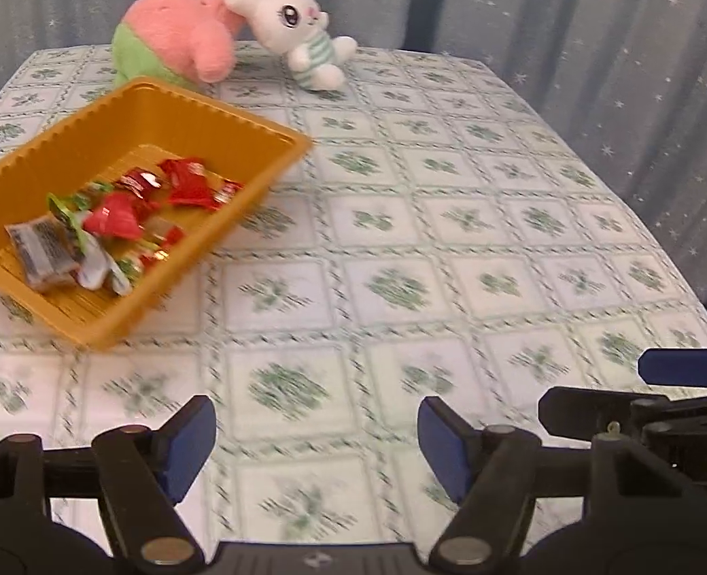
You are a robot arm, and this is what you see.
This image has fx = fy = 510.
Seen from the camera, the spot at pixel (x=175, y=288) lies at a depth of thirty-eight centimetres.
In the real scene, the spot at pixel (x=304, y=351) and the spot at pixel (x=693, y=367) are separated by twenty-six centimetres, point to point.
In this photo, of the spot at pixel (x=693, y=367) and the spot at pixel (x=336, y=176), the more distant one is the spot at pixel (x=336, y=176).
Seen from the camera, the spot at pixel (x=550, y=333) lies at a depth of forty-two centimetres.
